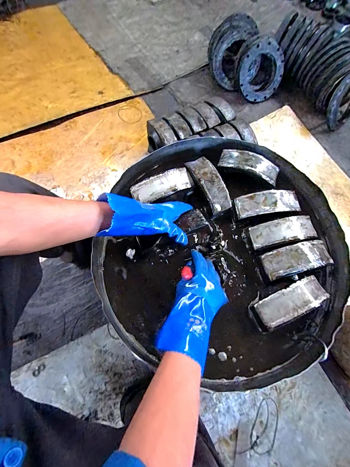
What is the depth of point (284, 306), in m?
0.433
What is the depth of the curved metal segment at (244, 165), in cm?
56.0
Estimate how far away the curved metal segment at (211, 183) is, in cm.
53.7
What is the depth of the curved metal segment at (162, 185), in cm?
52.7
